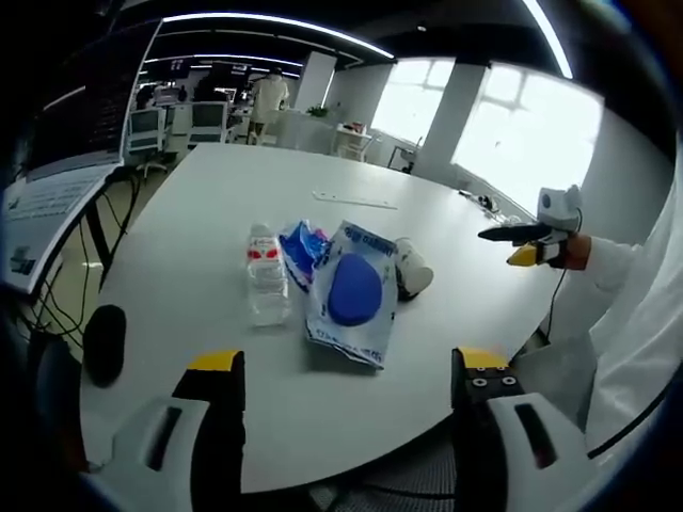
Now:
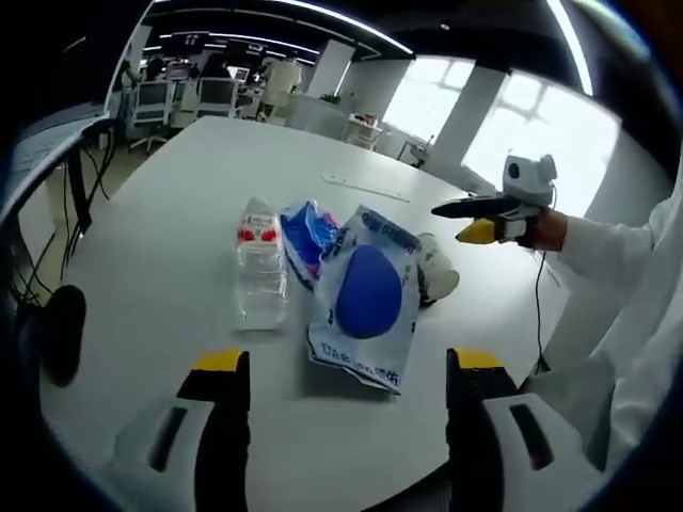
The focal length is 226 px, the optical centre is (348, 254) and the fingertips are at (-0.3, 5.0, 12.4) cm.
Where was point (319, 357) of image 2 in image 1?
[315, 338]
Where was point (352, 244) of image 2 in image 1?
[338, 254]
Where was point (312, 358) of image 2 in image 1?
[310, 339]
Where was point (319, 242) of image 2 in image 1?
[312, 254]
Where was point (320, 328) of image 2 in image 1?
[316, 318]
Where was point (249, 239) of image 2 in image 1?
[256, 257]
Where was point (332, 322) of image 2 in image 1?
[325, 314]
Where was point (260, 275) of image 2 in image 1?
[268, 283]
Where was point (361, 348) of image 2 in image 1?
[348, 333]
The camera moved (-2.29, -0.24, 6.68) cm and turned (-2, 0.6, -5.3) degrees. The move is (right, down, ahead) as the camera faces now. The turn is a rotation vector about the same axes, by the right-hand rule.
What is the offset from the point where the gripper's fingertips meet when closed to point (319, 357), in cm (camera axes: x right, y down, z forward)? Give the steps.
Match in image 1: (315, 338)
Lens distortion: too large to triangulate
Depth by eye ≈ 15.9 cm
Right of the camera ≈ -2.2 cm
Down from the camera ≈ 7.9 cm
Offset = (right, down, depth) - fingertips = (-2.2, 7.9, 15.9) - (-0.3, 5.0, 12.4) = (-1.9, 2.9, 3.5) cm
Between the fingers? no
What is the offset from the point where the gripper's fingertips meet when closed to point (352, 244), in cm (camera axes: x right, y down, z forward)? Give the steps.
Match in image 1: (338, 254)
Lens distortion: small
Without the rotation = (338, 254) rotated by (2, -0.6, 5.3) degrees = (336, 245)
Parallax in x = 336 - 352 = -16 px
Pixels from centre = 336 - 348 = -12 px
Depth = (focal length · move right - pixels from centre · move ahead) / parallax = (226 · (-2.29) - (-12) · 6.68) / (-16) = (-517.54 - (-80.16)) / (-16) = -437.38 / (-16) = 27.3 cm
Right of the camera = (x - centre x) · depth / focal length = (352 - 348) · 27.3 / 226 = 0.5 cm
Down from the camera = (y - centre y) · depth / focal length = (244 - 254) · 27.3 / 226 = -1.2 cm
Offset = (right, down, depth) - fingertips = (0.5, -1.2, 27.3) - (-0.3, 5.0, 12.4) = (0.8, -6.2, 14.9) cm
Between the fingers? no
